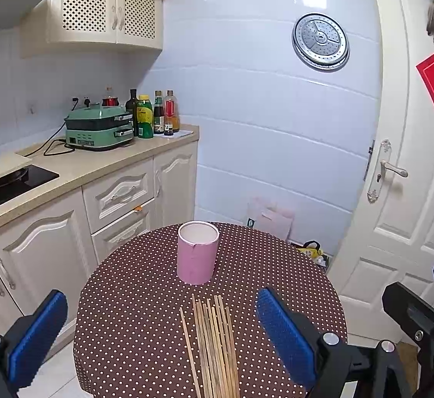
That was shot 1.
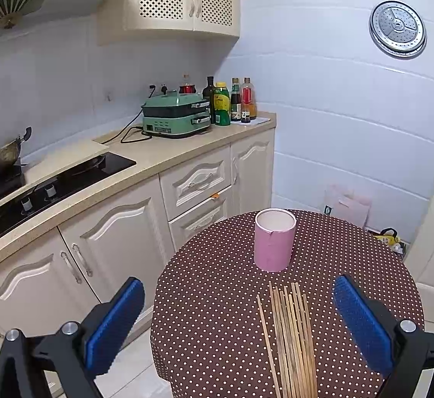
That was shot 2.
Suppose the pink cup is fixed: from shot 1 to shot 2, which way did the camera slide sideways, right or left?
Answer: Left.
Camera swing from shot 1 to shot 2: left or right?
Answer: Left.
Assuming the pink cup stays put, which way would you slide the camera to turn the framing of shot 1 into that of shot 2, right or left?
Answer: Left.
